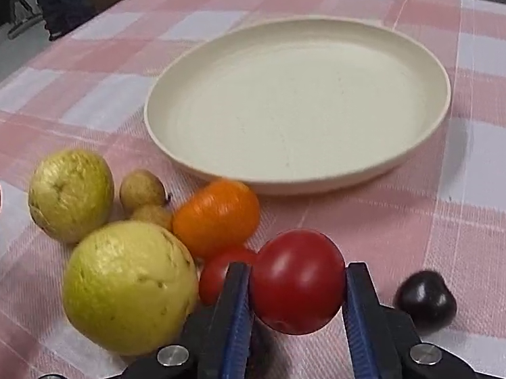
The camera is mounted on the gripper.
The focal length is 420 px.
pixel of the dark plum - (426, 302)
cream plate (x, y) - (297, 105)
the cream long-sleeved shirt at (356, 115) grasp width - not found
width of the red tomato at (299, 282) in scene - 24 mm
